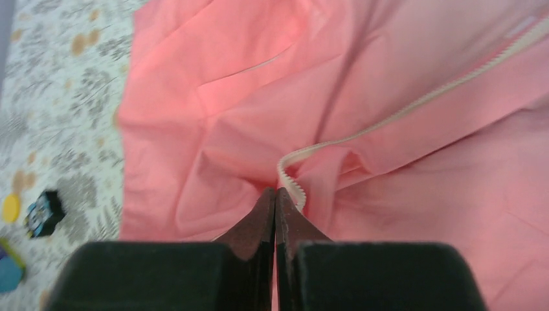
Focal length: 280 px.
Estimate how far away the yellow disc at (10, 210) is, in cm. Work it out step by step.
Actual size ≈ 5.0 cm
Endpoints: (9, 222), (13, 193)
Size in pixels = sqrt((13 - 9)^2 + (222 - 193)^2) = 29 px
Distance = focal length * actual size / size in pixels = 280 * 5.0 / 29 = 48.3 cm
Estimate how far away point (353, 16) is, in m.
0.22
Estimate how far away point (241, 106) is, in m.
0.24
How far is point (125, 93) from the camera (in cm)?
27.5
